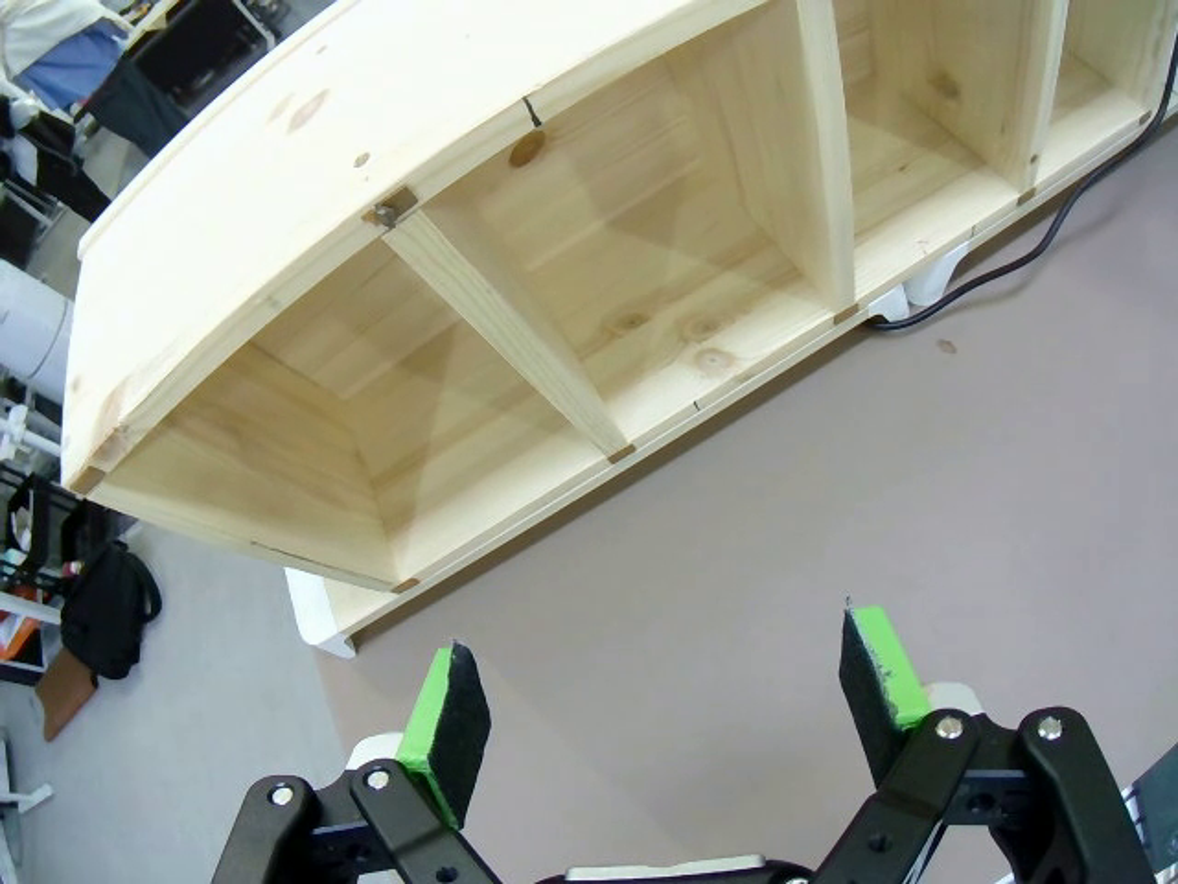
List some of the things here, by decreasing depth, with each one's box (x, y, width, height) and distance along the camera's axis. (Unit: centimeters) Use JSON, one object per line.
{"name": "brown cardboard piece", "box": [35, 648, 63, 94], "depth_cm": 207.9}
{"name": "black backpack", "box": [61, 541, 101, 139], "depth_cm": 189.4}
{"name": "white bucket", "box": [0, 260, 72, 143], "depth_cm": 131.9}
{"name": "wooden shelf", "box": [63, 0, 1115, 632], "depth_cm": 26.1}

